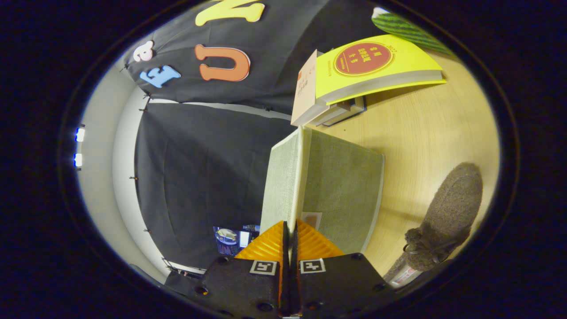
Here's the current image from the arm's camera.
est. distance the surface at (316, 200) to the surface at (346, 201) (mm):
53
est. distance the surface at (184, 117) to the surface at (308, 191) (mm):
1211
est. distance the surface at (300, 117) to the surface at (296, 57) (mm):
348
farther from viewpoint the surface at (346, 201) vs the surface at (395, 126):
surface at (395, 126)
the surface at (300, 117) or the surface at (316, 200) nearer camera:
surface at (316, 200)
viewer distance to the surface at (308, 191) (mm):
156
